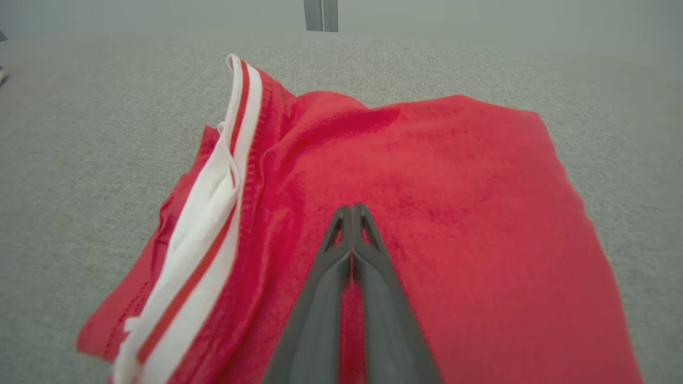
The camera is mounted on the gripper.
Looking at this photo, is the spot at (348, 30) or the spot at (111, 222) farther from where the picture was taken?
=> That's the spot at (348, 30).
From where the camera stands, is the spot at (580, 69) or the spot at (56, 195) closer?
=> Closer: the spot at (56, 195)
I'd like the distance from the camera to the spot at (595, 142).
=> The camera is 19.7 cm from the spot at (595, 142).
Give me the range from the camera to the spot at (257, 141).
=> Looks like 12.8 cm.
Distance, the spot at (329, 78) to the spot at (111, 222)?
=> Around 19.7 cm.
